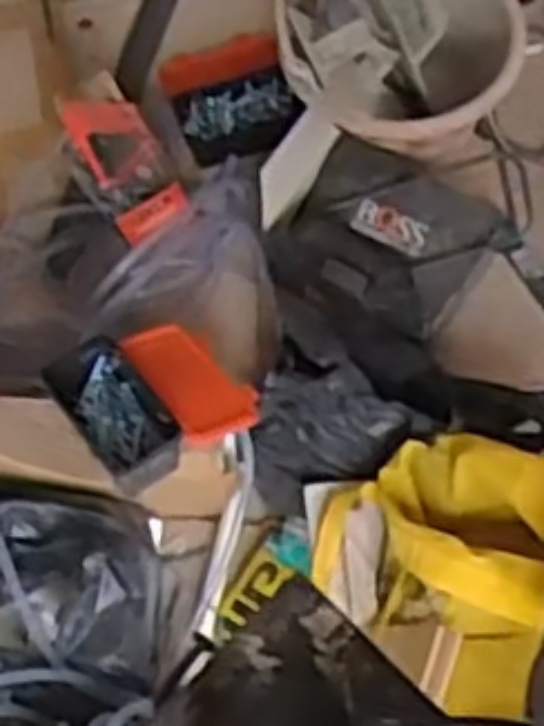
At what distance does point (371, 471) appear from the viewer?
4.209 feet

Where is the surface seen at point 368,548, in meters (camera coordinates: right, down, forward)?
(0.092, 0.178, 1.242)

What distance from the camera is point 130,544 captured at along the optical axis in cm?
118.4

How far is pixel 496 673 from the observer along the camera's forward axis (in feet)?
3.785

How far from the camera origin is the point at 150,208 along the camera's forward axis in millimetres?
1390

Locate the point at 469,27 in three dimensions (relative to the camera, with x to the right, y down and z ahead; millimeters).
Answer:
(211, -358, 1412)

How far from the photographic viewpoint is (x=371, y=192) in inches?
55.20

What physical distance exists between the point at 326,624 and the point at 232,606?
96.6cm

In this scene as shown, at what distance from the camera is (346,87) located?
1396 millimetres

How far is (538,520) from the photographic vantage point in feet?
3.923

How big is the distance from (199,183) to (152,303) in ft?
0.651

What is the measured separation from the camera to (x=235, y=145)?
4.942ft

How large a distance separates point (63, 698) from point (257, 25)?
2.746ft

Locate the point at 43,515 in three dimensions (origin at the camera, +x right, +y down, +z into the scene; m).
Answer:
(-0.205, 0.137, 1.166)

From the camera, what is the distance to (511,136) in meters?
1.514

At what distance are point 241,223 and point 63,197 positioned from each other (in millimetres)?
221
